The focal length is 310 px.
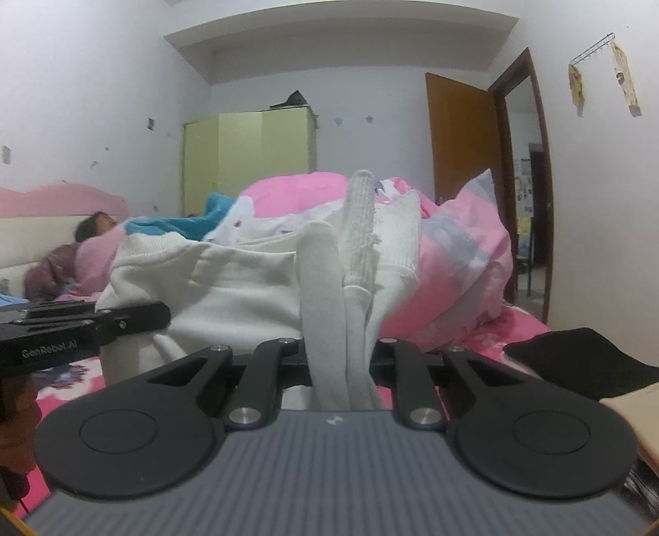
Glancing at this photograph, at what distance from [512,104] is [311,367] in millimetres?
2985

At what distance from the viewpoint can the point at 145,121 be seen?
5.758 feet

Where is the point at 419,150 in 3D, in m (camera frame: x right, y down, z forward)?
(0.755, -0.923, 2.566)

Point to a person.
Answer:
(95, 231)

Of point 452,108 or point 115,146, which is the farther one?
point 452,108

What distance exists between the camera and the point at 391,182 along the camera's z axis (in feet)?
3.06

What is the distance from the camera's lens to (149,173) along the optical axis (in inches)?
73.91

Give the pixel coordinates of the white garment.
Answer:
(231, 285)

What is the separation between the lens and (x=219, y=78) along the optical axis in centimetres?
262.6

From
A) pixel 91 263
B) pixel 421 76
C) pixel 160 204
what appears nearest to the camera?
pixel 91 263

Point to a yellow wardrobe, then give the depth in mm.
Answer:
(251, 157), 2233 mm

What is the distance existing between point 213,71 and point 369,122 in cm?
172.0

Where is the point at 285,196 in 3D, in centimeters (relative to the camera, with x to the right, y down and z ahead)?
(-14.2, -16.5, 87.2)

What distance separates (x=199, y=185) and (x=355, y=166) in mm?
1342

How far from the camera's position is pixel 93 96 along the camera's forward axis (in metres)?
1.19

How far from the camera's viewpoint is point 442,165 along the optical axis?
88.12 inches

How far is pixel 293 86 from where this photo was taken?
258.9 centimetres

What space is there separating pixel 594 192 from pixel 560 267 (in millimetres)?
566

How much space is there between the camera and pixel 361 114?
8.463 feet

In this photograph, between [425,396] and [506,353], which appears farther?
[506,353]
